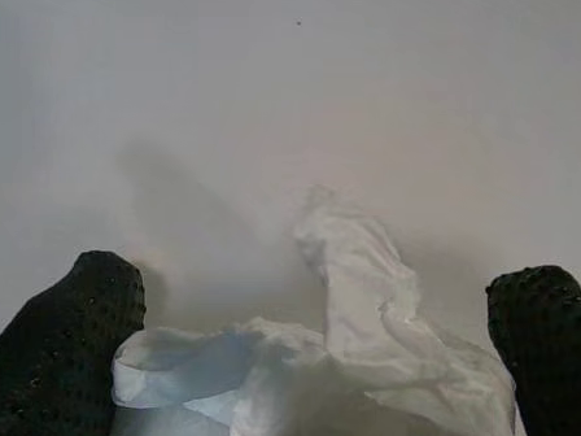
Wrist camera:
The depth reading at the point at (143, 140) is 126mm.
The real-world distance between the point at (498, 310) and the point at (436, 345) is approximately 13mm.
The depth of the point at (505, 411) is 85mm.
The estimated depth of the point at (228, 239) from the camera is 119mm.
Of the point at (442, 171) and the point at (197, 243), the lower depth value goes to the point at (197, 243).
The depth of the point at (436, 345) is 91mm.
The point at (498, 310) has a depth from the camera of 92mm.
